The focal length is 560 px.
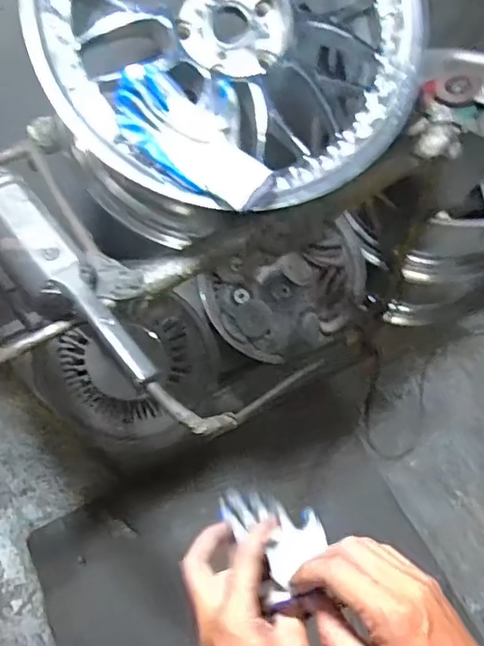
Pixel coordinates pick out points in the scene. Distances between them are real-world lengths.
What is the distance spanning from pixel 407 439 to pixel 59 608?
869 millimetres

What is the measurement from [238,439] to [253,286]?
1.184ft

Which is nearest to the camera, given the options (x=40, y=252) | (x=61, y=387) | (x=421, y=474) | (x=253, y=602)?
(x=253, y=602)

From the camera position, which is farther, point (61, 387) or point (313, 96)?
point (61, 387)

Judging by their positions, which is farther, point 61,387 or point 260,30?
point 61,387

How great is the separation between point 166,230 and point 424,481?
833 millimetres

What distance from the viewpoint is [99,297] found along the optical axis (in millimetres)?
702

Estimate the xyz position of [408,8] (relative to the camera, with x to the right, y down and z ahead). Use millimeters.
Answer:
(200, -376, 723)

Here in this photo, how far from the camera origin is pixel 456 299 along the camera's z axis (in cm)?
138.0

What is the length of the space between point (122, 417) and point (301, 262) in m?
0.485

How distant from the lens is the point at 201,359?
1124 millimetres

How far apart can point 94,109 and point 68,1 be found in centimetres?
13.1

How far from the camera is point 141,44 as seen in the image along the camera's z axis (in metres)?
0.712

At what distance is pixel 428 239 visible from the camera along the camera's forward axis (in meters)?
1.340

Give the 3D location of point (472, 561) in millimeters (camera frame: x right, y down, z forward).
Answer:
(492, 509, 1159)

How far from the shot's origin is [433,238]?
1.336m

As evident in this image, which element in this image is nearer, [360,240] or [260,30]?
[260,30]

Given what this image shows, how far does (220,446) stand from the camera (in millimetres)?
1262

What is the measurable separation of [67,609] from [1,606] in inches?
5.77

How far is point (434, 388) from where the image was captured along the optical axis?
1345mm

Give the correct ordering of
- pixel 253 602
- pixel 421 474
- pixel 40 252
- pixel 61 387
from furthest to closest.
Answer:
pixel 421 474
pixel 61 387
pixel 40 252
pixel 253 602

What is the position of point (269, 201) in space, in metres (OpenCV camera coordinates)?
(0.031, -0.138, 0.667)

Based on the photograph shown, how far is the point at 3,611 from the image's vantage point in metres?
1.147
